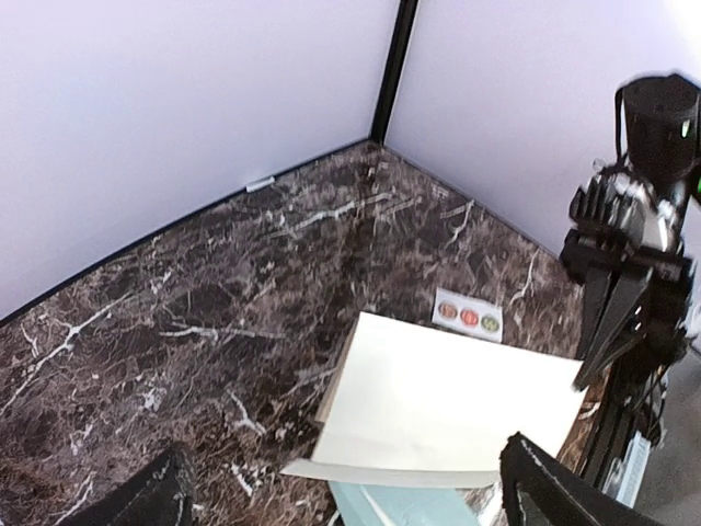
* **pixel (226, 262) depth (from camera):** 553 mm
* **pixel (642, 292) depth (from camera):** 180 mm
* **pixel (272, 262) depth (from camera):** 568 mm
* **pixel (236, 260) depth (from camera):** 559 mm
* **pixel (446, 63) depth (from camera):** 731 mm
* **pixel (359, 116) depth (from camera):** 857 mm
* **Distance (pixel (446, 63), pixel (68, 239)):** 808 mm
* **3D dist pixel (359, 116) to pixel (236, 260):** 502 mm
